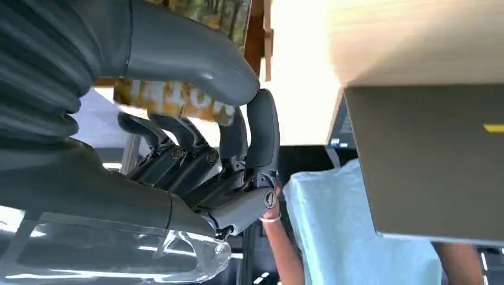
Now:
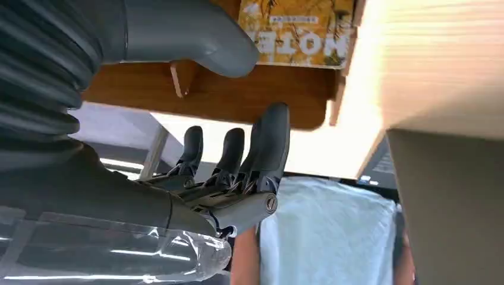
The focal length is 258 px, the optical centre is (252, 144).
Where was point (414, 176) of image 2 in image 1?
[370, 126]
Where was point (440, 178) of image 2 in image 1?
[393, 125]
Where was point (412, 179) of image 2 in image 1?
[368, 129]
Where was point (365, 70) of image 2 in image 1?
[311, 28]
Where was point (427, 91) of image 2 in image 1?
[373, 42]
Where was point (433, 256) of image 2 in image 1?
[386, 195]
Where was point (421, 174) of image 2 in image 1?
[376, 124]
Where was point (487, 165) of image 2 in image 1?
[434, 109]
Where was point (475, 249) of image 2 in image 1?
[422, 183]
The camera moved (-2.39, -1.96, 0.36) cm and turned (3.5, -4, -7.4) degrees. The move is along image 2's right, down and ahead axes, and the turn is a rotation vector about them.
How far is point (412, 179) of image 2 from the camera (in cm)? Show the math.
Same point in image 1: (368, 129)
Lens distortion: small
Corrected for the turn = (368, 129) rotated by (-3.5, 4, 7.4) degrees = (390, 161)
Disparity in x = 390 - 412 = -22 px
Pixels from centre = 390 - 252 = 138 px
Depth = (focal length × move right - pixels from centre × move ahead) / disparity = (258 × (-2.39) - 138 × 0.36) / (-22) = (-616.62 - 49.68) / (-22) = -666.3 / (-22) = 30.3 cm
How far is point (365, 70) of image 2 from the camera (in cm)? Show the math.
Same point in image 1: (311, 28)
Lens distortion: small
Corrected for the turn = (311, 28) rotated by (-3.5, 4, 7.4) degrees = (342, 54)
Disparity in x = 342 - 365 = -23 px
Pixels from centre = 342 - 252 = 90 px
Depth = (focal length × move right - pixels from centre × move ahead) / disparity = (258 × (-2.39) - 90 × 0.36) / (-23) = (-616.62 - 32.4) / (-23) = -649.02 / (-23) = 28.2 cm
